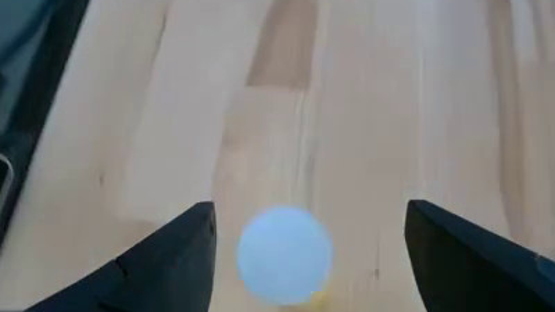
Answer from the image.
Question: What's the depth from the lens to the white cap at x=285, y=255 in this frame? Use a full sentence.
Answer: The image puts the white cap at x=285, y=255 at a depth of 5.0 in.

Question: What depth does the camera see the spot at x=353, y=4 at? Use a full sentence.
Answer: The spot at x=353, y=4 has a depth from the camera of 9.1 in.

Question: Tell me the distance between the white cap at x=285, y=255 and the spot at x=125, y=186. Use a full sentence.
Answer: The real-world distance between the white cap at x=285, y=255 and the spot at x=125, y=186 is approximately 4.3 in.

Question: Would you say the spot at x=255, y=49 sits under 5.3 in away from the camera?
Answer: nope

